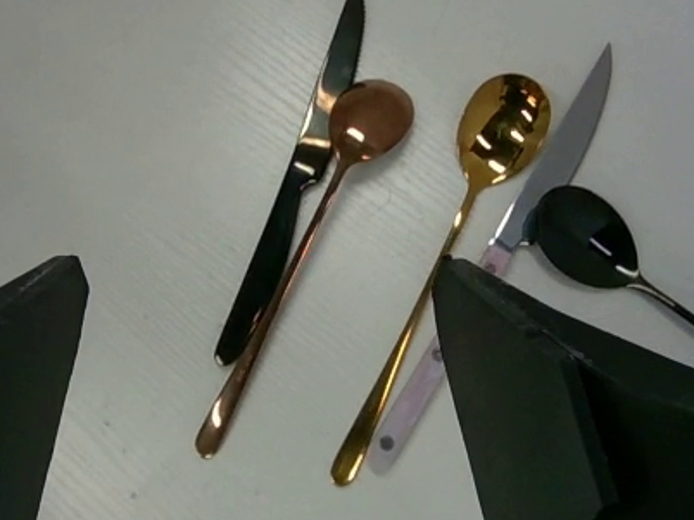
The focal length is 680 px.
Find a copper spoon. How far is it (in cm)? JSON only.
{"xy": [372, 118], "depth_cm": 34.0}
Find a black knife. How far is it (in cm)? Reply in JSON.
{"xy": [304, 180], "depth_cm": 34.5}
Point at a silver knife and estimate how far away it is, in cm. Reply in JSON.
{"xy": [563, 145], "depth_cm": 32.9}
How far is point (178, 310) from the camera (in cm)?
34.1
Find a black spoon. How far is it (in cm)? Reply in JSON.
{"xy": [580, 235], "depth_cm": 30.2}
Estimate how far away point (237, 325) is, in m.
0.329
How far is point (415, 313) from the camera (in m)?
0.318
